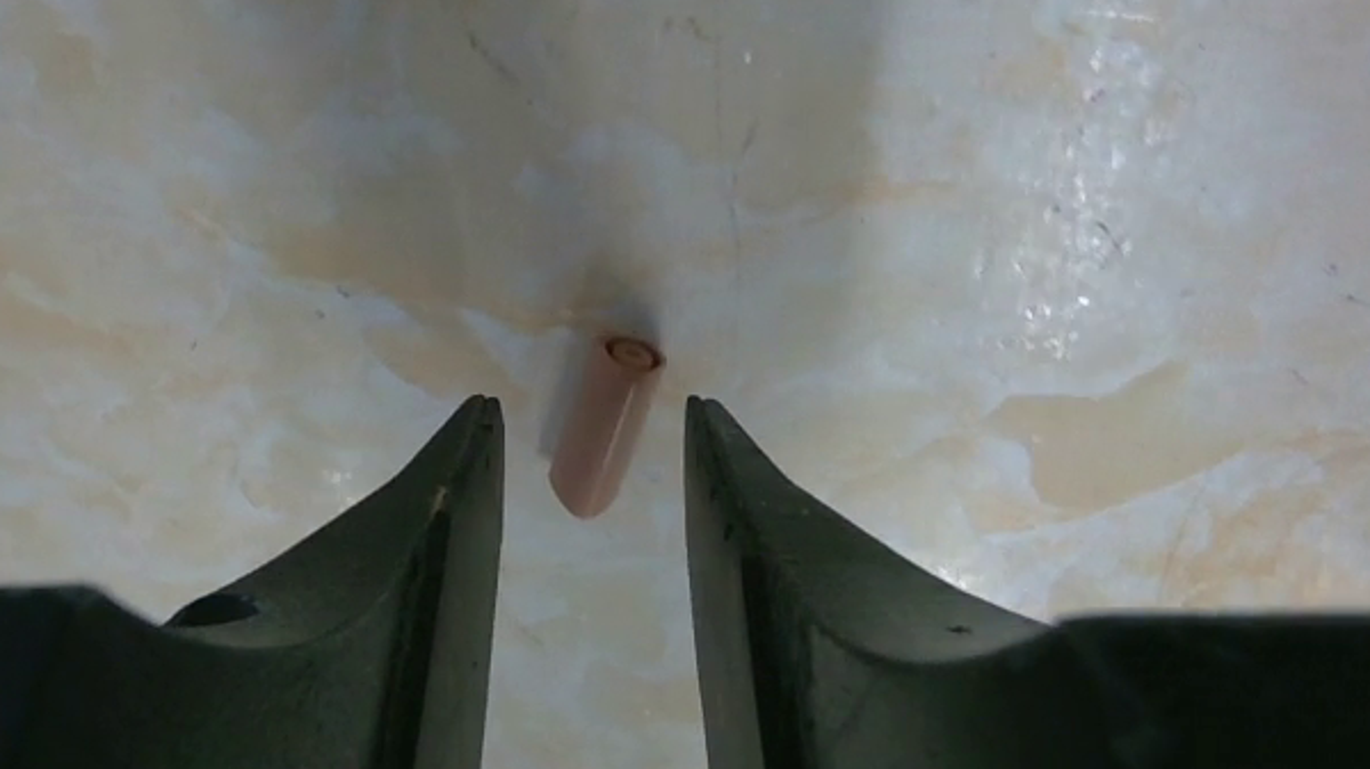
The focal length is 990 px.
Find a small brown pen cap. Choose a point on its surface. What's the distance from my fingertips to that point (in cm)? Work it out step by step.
Where the fingertips would meet: pixel (594, 425), depth: about 14.9 cm
Small brown pen cap: pixel (622, 363), depth: about 15.8 cm
Forward = object depth - fingertip depth = 15.8 - 14.9 = 0.9 cm
Right of the fingertips: about 0.4 cm
Down from the fingertips: about -0.9 cm
Straight-line distance = sqrt(forward^2 + right^2 + down^2) = sqrt(0.9^2 + 0.4^2 + (-0.9)^2) = 1.3 cm
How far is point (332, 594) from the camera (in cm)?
7.7
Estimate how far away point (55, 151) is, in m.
0.152
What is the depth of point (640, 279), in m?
0.157
